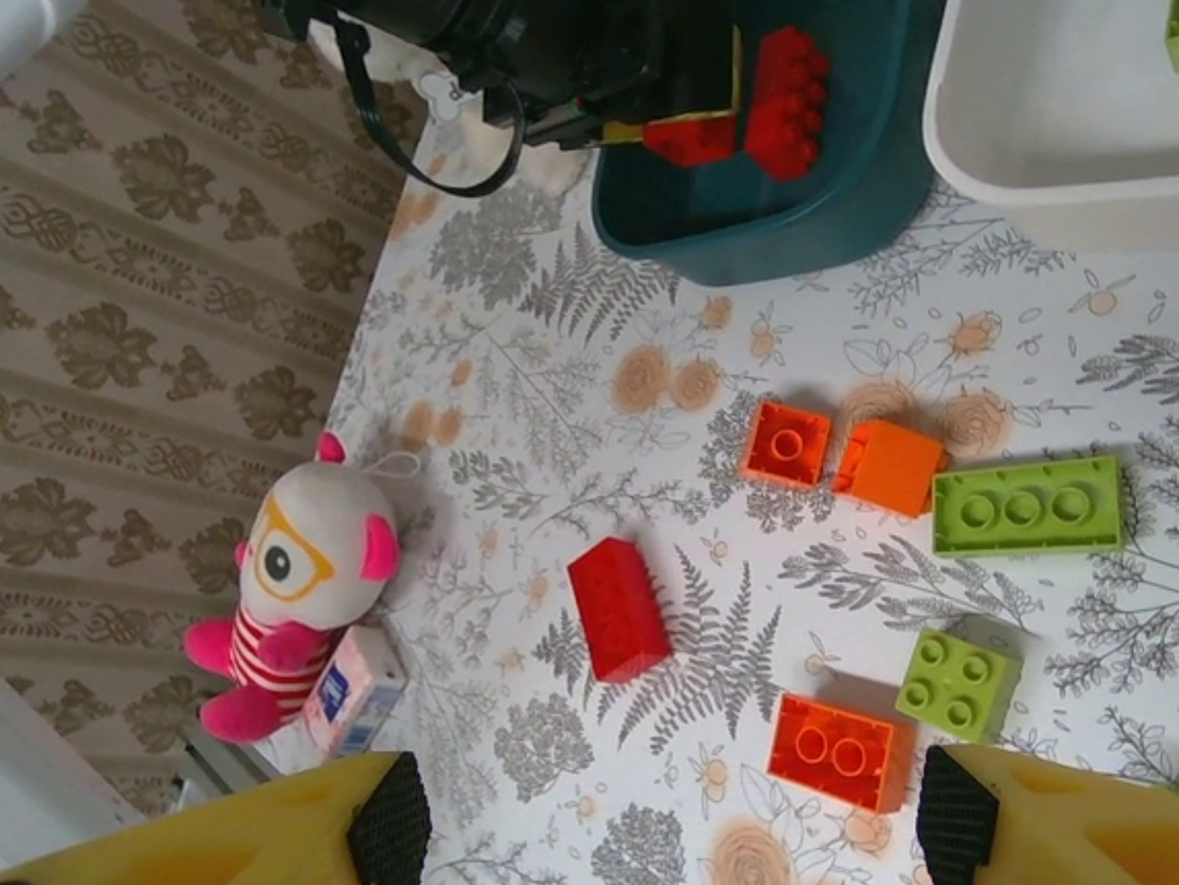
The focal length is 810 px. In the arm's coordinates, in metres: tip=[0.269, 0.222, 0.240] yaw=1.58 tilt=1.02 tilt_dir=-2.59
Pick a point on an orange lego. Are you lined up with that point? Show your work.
Orange lego: pixel (848, 756)
Where the gripper would land, going straight down: (1122, 787)
Gap right in the picture ≈ -0.086 m
Gap up in the picture ≈ 0.013 m
Picture right, in the arm's axes = (cos(yaw), sin(yaw)) = (cos(1.58), sin(1.58)) = (-0.009, 1.000)
Picture up, in the arm's axes = (-sin(yaw), cos(yaw)) = (-1.000, -0.009)
Move = gap right × picture right + gap up × picture up = -0.086 × (-0.009, 1.000) + 0.013 × (-1.000, -0.009) = (-0.012, -0.086) m
New position = tip + move = (0.269, 0.222) + (-0.012, -0.086) = (0.257, 0.136) m
Distance to move = √((-0.012)² + (-0.086)²) = 0.087 m
Lined up (within 0.02 m)? 0.087 ≥ 0.02, so no
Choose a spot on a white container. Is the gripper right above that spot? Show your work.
White container: pixel (1062, 120)
Where the gripper would land, going straight down: (1122, 787)
Gap right in the picture ≈ 0.032 m (measured in the arm's xy plane; from this camera angle, the point appears left of the landing spot)
Gap up in the picture ≈ 0.250 m
Picture right, in the arm's axes = (cos(yaw), sin(yaw)) = (cos(1.58), sin(1.58)) = (-0.009, 1.000)
Picture up, in the arm's axes = (-sin(yaw), cos(yaw)) = (-1.000, -0.009)
Move = gap right × picture right + gap up × picture up = 0.032 × (-0.009, 1.000) + 0.250 × (-1.000, -0.009) = (-0.250, 0.030) m
New position = tip + move = (0.269, 0.222) + (-0.250, 0.030) = (0.019, 0.252) m
Distance to move = √((-0.250)² + 0.030²) = 0.252 m
Lined up (within 0.02 m)? 0.252 ≥ 0.02, so no
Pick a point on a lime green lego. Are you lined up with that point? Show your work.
Lime green lego: pixel (1058, 505)
Where the gripper would land, going straight down: (1122, 787)
Gap right in the picture ≈ 0.001 m
Gap up in the picture ≈ 0.093 m
Picture right, in the arm's axes = (cos(yaw), sin(yaw)) = (cos(1.58), sin(1.58)) = (-0.009, 1.000)
Picture up, in the arm's axes = (-sin(yaw), cos(yaw)) = (-1.000, -0.009)
Move = gap right × picture right + gap up × picture up = 0.001 × (-0.009, 1.000) + 0.093 × (-1.000, -0.009) = (-0.093, 0.000) m
New position = tip + move = (0.269, 0.222) + (-0.093, 0.000) = (0.176, 0.222) m
Distance to move = √((-0.093)² + 0.000²) = 0.093 m
Lined up (within 0.02 m)? 0.093 ≥ 0.02, so no
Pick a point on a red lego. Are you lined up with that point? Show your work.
Red lego: pixel (624, 628)
Where the gripper would land, going straight down: (1122, 787)
Gap right in the picture ≈ -0.191 m
Gap up in the picture ≈ 0.075 m
Picture right, in the arm's axes = (cos(yaw), sin(yaw)) = (cos(1.58), sin(1.58)) = (-0.009, 1.000)
Picture up, in the arm's axes = (-sin(yaw), cos(yaw)) = (-1.000, -0.009)
Move = gap right × picture right + gap up × picture up = -0.191 × (-0.009, 1.000) + 0.075 × (-1.000, -0.009) = (-0.073, -0.192) m
New position = tip + move = (0.269, 0.222) + (-0.073, -0.192) = (0.196, 0.030) m
Distance to move = √((-0.073)² + (-0.192)²) = 0.205 m
Lined up (within 0.02 m)? 0.205 ≥ 0.02, so no
